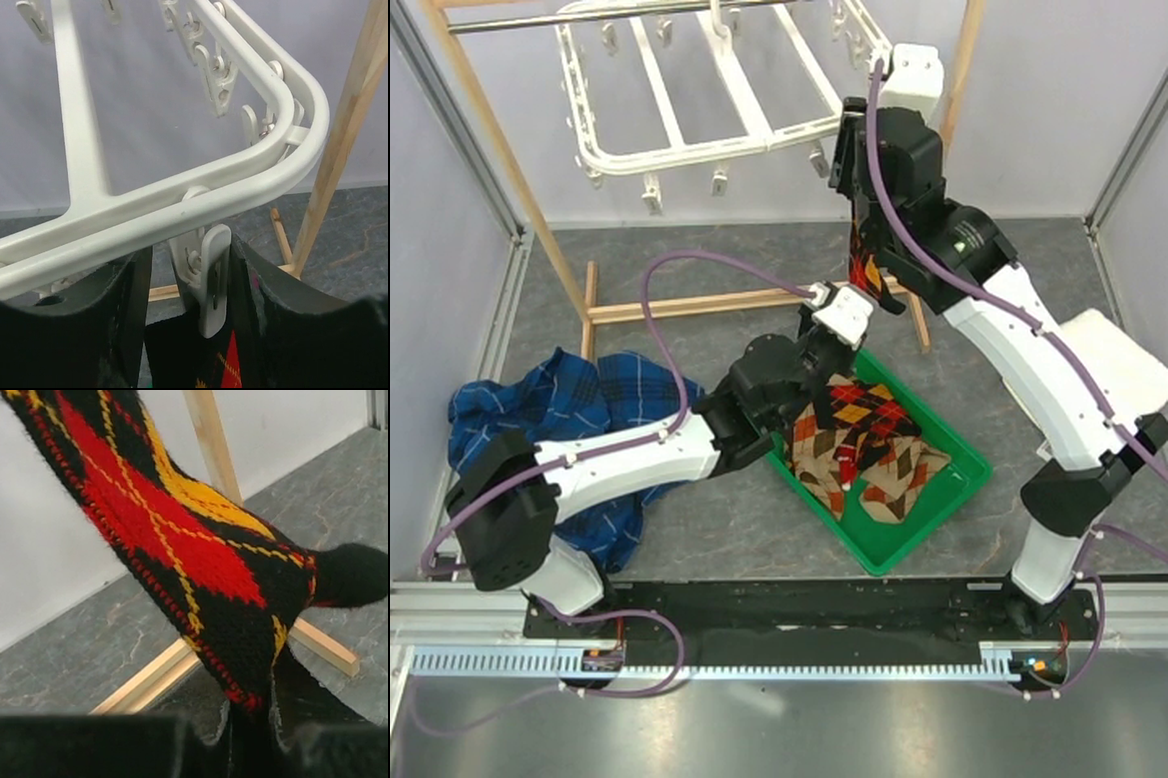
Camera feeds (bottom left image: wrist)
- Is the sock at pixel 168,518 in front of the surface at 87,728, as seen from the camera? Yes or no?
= no
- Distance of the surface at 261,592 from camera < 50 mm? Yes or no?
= no
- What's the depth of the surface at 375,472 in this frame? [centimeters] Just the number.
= 66.1
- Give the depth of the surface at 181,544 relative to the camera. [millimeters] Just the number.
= 94
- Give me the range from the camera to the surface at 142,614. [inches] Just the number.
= 23.4
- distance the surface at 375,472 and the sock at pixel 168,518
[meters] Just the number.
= 0.642
